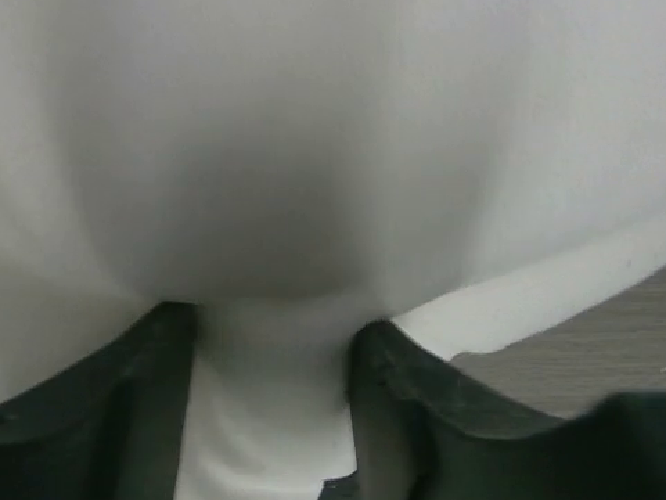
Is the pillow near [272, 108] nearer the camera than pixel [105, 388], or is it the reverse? Pixel [105, 388].
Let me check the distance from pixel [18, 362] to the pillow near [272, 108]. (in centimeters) It comes to 9.1 cm.
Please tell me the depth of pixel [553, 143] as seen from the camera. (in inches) Somewhere near 5.6 in.
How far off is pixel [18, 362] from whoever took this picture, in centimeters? Close to 14.4 cm.
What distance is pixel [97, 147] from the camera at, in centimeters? About 11.9 cm from the camera.
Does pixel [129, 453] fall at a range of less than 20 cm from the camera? yep
